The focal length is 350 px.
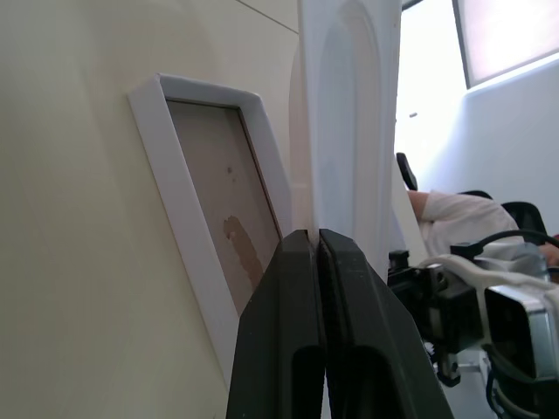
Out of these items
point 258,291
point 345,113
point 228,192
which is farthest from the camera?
point 228,192

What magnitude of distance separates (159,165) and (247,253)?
0.081m

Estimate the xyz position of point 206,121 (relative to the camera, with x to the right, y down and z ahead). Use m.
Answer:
(-0.048, -0.059, 0.225)

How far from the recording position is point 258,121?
0.255m

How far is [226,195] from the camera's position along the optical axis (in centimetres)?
22.3

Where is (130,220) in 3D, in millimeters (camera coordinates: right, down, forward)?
(-70, 4, 161)

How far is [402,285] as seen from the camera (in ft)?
0.795

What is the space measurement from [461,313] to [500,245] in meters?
0.092

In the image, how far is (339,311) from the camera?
0.214 feet

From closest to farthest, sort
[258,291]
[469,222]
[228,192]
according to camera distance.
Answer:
[258,291]
[228,192]
[469,222]

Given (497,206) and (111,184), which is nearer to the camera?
(111,184)

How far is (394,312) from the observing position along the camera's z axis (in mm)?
66

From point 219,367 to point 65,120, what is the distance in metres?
0.141

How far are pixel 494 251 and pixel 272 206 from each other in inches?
7.01

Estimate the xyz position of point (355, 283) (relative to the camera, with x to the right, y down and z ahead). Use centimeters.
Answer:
(1.5, 1.4, 6.9)

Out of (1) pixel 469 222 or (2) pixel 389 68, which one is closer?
(2) pixel 389 68

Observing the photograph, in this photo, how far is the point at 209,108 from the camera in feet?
0.755

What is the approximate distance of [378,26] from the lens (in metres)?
0.141

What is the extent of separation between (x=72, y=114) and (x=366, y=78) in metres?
0.130

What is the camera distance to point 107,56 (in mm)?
175

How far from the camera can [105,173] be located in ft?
0.515

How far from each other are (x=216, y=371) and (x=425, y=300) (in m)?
0.147
